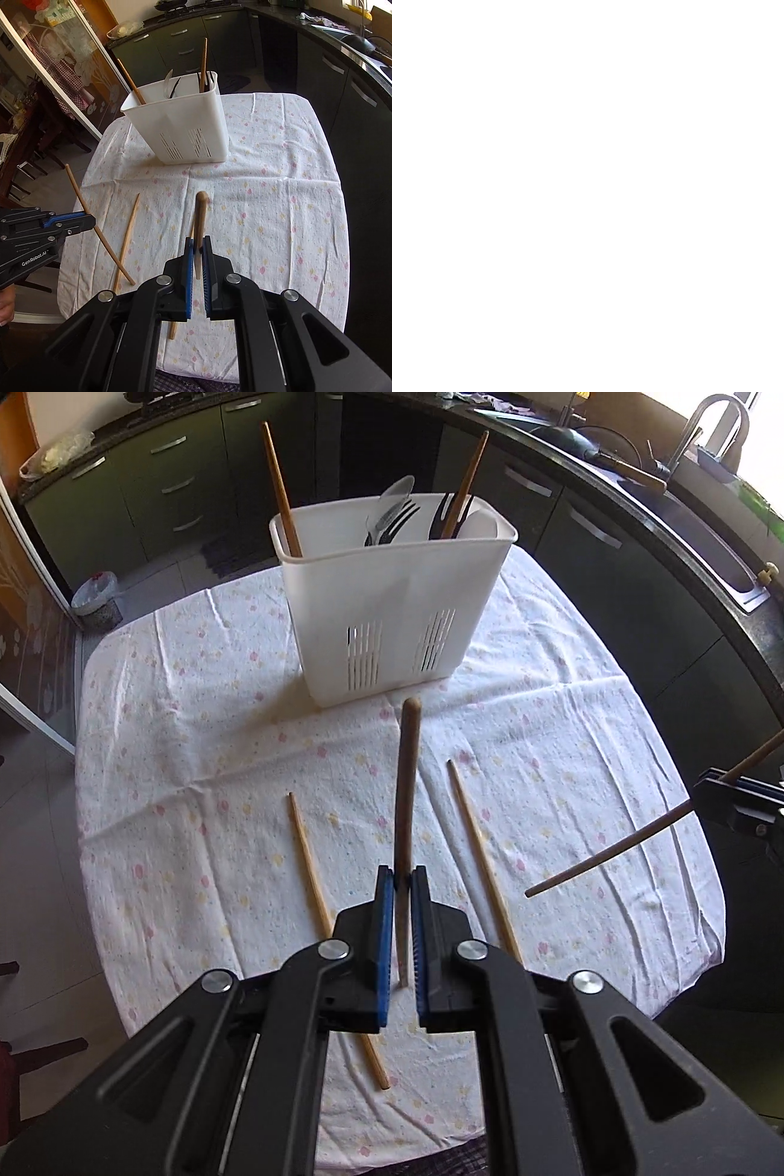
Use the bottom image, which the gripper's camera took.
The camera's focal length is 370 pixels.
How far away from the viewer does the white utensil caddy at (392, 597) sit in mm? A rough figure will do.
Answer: 206 mm.
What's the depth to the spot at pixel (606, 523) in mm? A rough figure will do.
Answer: 462 mm.
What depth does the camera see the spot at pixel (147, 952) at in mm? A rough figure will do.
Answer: 224 mm.
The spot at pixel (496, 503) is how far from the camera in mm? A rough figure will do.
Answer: 658 mm.
